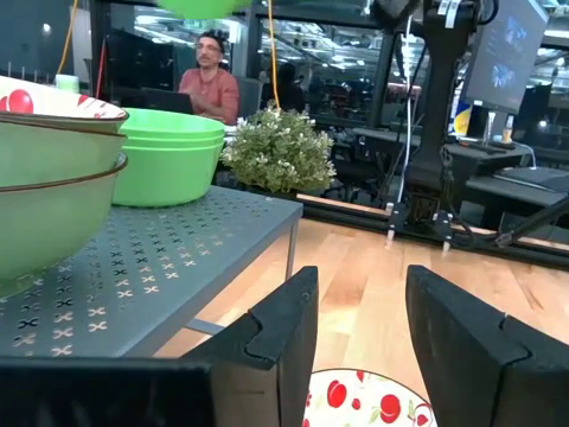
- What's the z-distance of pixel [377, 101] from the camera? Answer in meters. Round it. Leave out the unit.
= 1.5
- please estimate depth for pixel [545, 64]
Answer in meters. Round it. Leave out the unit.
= 2.3
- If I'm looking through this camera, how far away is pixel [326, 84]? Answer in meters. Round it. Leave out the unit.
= 3.2
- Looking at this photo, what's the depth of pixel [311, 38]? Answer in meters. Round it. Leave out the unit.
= 3.1
